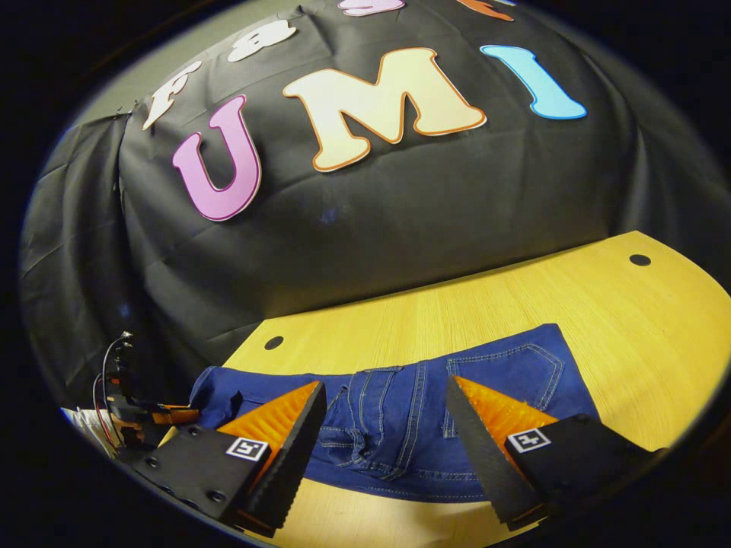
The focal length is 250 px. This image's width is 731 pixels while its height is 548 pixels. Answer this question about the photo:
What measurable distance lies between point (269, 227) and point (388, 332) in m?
0.362

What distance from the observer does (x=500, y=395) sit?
10.1 cm

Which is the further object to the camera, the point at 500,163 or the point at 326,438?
the point at 500,163

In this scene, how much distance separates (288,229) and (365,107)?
33.0 cm

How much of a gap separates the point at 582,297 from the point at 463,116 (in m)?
0.435

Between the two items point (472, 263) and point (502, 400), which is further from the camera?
point (472, 263)

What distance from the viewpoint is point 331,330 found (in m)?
0.526

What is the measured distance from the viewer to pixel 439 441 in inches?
6.60

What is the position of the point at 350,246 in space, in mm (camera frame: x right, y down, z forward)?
(-31, -66, 506)

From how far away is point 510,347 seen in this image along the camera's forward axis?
234 mm

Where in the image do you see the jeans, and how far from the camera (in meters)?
(421,426), 0.187 meters

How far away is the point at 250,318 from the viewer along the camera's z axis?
670 millimetres

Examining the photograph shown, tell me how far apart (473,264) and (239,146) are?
0.597m

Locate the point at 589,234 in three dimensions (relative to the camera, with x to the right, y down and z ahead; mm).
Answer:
(521, -111, 380)

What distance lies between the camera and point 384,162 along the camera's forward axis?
408 millimetres

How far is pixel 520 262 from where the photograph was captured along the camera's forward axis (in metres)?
0.466

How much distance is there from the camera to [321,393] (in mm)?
131
